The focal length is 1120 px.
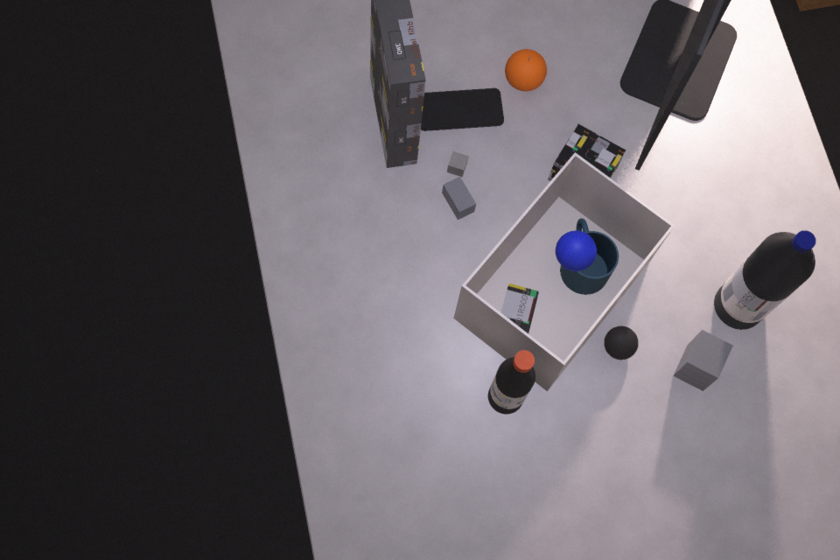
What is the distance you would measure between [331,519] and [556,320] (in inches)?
19.76

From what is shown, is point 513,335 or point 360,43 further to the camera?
point 360,43

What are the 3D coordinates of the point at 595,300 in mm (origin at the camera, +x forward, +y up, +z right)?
(1928, -35, 301)

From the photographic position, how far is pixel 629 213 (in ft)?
6.101

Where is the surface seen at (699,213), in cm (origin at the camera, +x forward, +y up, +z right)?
(199.4, 11.7, 49.7)

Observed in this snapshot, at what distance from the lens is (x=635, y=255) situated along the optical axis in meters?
1.959

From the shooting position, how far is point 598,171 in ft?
5.986

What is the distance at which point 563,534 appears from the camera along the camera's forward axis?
1.797 meters

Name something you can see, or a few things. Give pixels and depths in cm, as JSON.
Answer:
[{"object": "box", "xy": [396, 80], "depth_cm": 171.3}, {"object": "mug", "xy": [598, 269], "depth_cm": 194.3}]

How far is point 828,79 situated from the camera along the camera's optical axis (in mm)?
2848

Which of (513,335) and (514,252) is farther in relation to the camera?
(514,252)

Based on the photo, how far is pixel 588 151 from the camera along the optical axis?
6.368ft

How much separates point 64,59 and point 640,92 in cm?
147.7

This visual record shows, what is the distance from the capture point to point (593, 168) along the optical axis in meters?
1.826

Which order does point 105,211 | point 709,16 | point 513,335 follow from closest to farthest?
point 709,16 < point 513,335 < point 105,211

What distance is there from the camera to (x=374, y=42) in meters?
1.873

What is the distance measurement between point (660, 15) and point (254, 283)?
3.576ft

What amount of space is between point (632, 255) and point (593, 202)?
12.3cm
